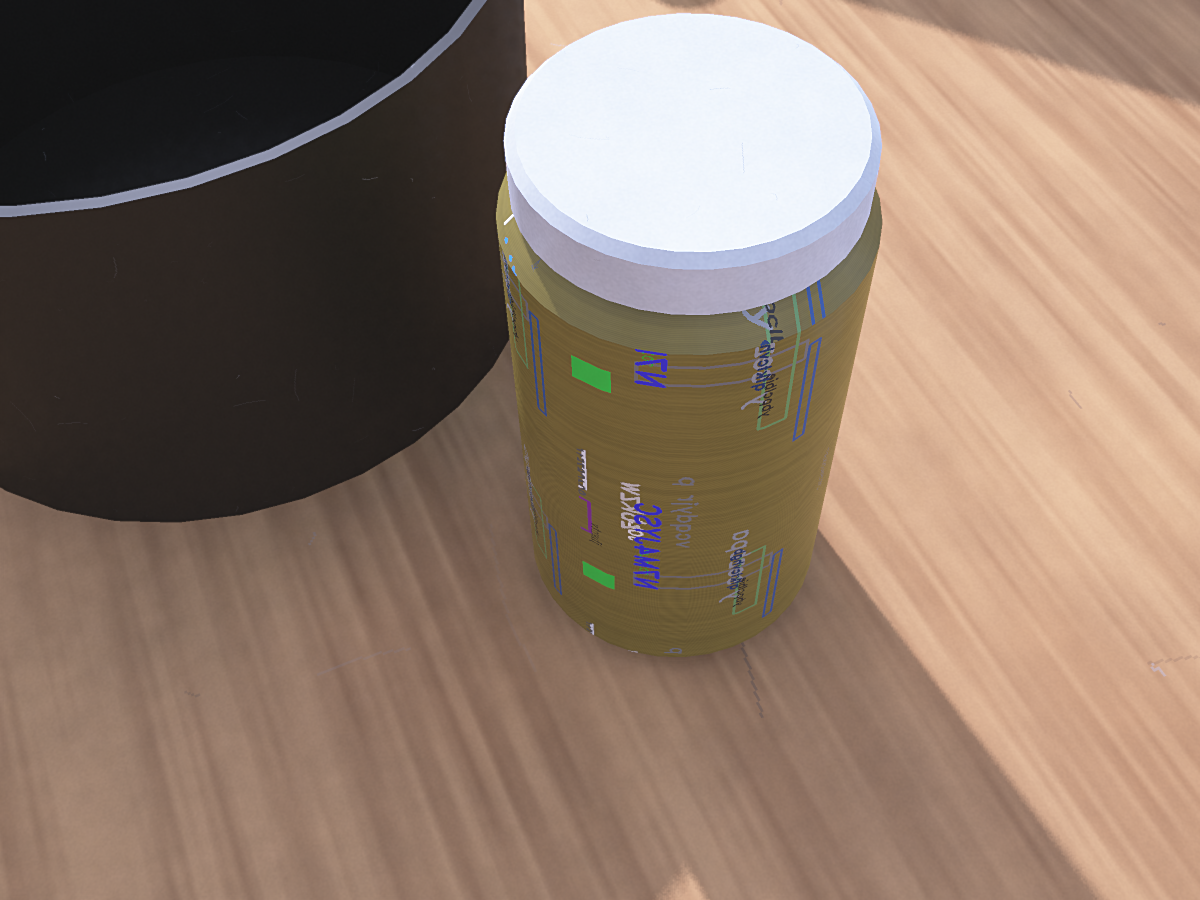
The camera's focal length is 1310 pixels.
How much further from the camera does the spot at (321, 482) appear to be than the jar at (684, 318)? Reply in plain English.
Looks like 0.128 m.

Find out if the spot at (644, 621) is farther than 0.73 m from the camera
no

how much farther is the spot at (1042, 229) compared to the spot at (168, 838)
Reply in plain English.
Around 0.108 m deeper.

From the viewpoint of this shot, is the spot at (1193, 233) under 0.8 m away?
yes

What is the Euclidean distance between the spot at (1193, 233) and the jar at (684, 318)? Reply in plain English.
It comes to 0.252 m.

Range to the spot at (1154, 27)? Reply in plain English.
That's 0.464 m.

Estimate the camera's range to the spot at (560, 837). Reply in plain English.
It's about 0.298 m away.

